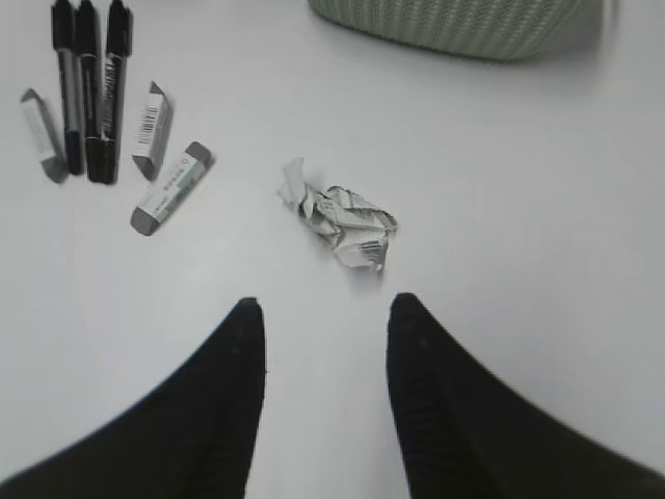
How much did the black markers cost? Can't tell from the photo.
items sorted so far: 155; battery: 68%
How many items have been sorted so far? 155 items
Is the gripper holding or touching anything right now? No, its fingers are open and nothing is between them.
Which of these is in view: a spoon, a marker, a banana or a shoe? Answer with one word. Marker
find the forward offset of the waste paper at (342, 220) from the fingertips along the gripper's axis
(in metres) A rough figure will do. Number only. 0.18
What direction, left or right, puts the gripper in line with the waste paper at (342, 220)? right
